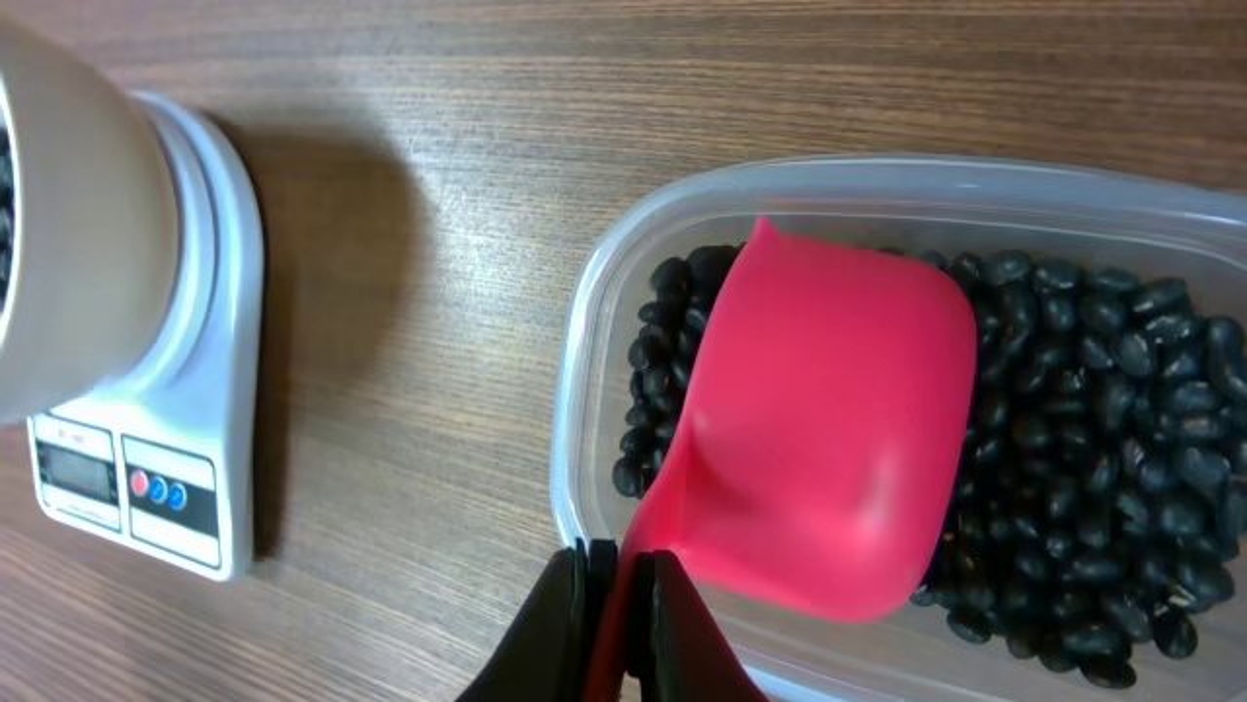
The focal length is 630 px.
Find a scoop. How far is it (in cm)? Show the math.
Location: (793, 504)
Edge pixels: (687, 397), (956, 471)
Size in the image = sqrt((956 - 687)^2 + (471 - 397)^2) = 279 px
Real size: about 5.7 cm
Distance from the camera = focal length * real size / size in the image = 630 * 5.7 / 279 = 12.9 cm
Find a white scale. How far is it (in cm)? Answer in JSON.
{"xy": [141, 449], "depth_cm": 30.0}
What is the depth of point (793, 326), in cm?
12.9
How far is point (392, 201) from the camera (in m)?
0.267
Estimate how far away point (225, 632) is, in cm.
31.6
